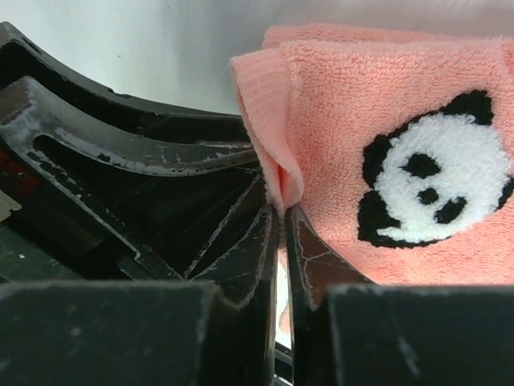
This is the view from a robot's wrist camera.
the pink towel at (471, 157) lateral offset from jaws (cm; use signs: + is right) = +6.9
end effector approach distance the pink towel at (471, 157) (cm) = 1.3
